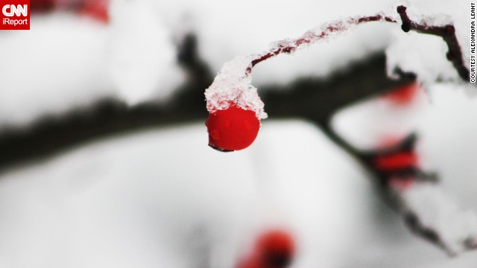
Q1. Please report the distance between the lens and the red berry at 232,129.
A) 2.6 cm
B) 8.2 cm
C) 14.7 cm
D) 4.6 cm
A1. B

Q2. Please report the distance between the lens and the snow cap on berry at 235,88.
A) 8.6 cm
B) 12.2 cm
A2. A

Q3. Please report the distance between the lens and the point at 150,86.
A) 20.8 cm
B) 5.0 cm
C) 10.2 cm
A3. C

